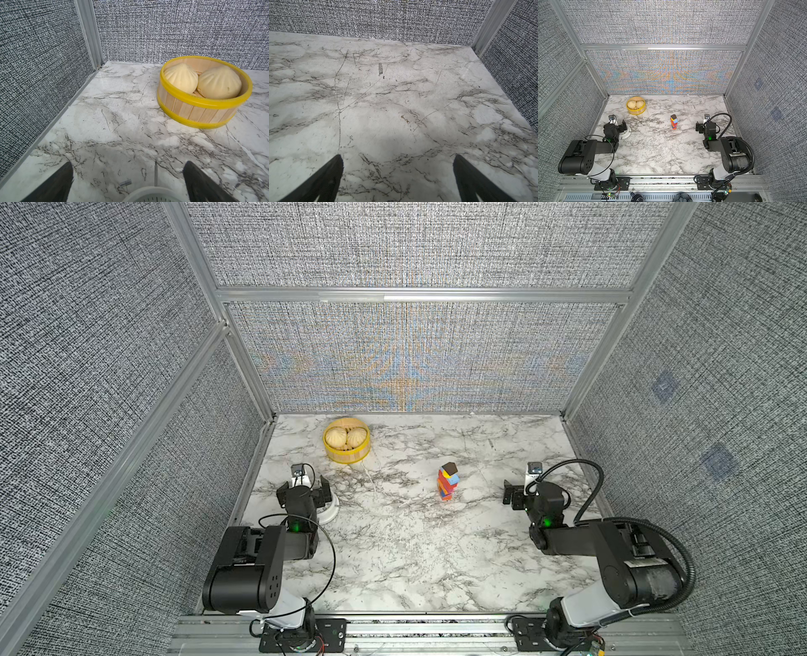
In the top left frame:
**Question:** What is the fingertip distance to the yellow-rimmed basket at pixel column 202, row 112?
**Answer:** That's about 0.166 metres.

